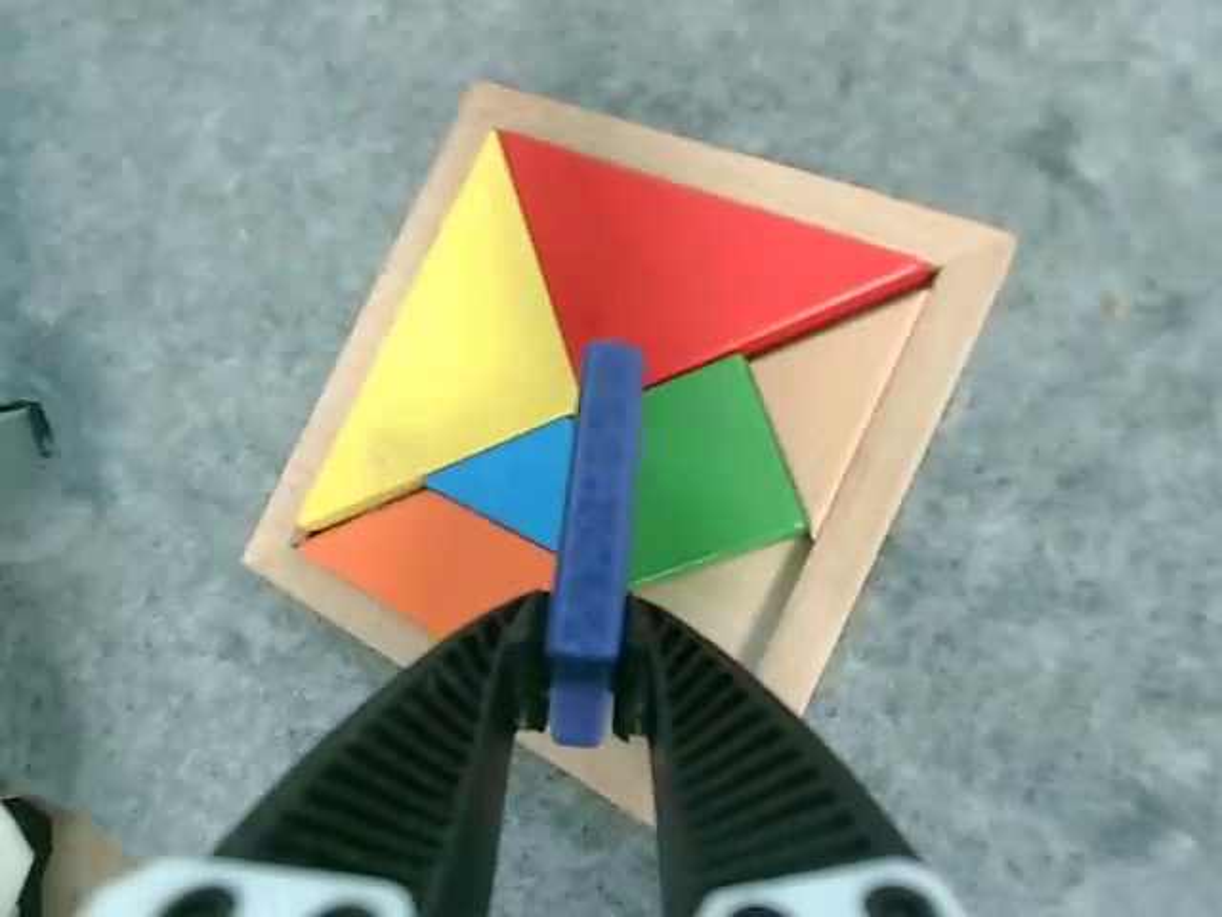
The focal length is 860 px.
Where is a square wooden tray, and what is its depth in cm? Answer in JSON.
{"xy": [854, 392], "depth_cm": 15.3}
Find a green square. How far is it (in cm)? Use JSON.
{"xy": [715, 488], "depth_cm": 15.6}
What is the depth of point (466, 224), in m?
0.185
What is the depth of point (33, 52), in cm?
25.8
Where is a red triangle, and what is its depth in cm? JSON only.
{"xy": [673, 268], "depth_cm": 16.7}
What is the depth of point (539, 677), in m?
0.114
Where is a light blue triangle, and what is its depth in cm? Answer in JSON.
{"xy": [510, 482], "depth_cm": 17.0}
